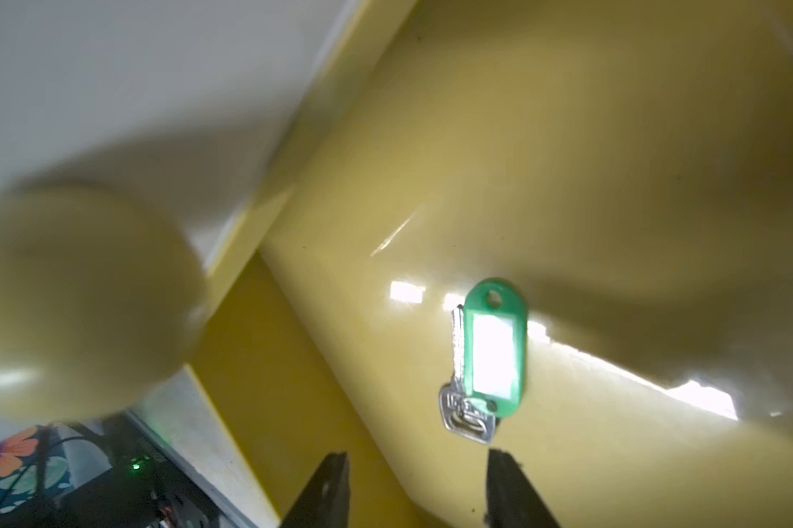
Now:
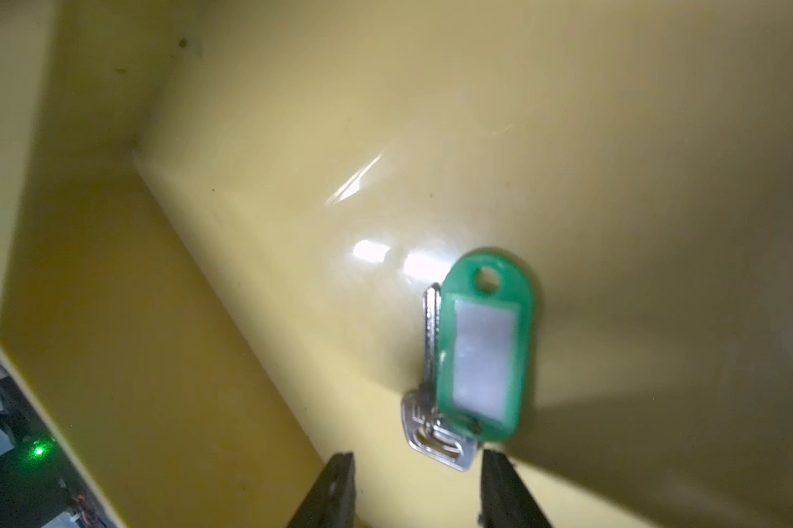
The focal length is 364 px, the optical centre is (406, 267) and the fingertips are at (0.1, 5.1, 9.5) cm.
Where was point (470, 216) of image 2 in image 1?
[480, 256]
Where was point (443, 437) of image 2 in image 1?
[471, 418]
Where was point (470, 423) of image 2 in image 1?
[489, 404]
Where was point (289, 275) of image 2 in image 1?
[355, 304]
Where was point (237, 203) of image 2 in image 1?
[320, 256]
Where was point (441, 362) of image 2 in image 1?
[465, 362]
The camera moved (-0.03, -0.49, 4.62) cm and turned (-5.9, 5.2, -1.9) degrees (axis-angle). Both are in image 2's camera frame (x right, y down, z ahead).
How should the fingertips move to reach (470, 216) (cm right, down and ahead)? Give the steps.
Match in image 1: (480, 256)
Lens distortion: small
With the camera's turn undone = (480, 256) rotated by (5.9, -5.2, 1.9) degrees = (448, 221)
Disparity in x = 448 − 470 = -22 px
Pixels from centre = 448 − 406 = 42 px
Depth = (focal length × move right − pixels from centre × move ahead) / disparity = (364 × (-0.03) − 42 × 4.62) / (-22) = (-10.92 − 194.04) / (-22) = -204.96 / (-22) = 9.3 cm
Right of the camera = (x − centre x) × depth / focal length = (470 − 406) × 9.3 / 364 = 1.6 cm
Down from the camera = (y − centre y) × depth / focal length = (216 − 267) × 9.3 / 364 = -1.3 cm
Offset = (right, down, depth) − fingertips = (1.6, -1.3, 9.3) − (0.1, 5.1, 9.5) = (1.5, -6.4, -0.2) cm
Between the fingers? no
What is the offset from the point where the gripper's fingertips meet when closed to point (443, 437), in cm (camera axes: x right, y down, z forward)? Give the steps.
Match in image 1: (471, 418)
Lens distortion: small
With the camera's turn undone = (471, 418) rotated by (5.9, -5.2, 1.9) degrees = (431, 376)
Disparity in y = 376 − 437 = -61 px
Pixels from centre = 376 − 267 = 109 px
Depth = (focal length × move down − pixels from centre × move ahead) / disparity = (364 × (-0.49) − 109 × 4.62) / (-61) = (-178.36 − 503.58) / (-61) = -681.94 / (-61) = 11.2 cm
Right of the camera ≈ 1.2 cm
Down from the camera ≈ 4.9 cm
Offset = (right, down, depth) − fingertips = (1.2, 4.9, 11.2) − (0.1, 5.1, 9.5) = (1.1, -0.2, 1.7) cm
Between the fingers? no
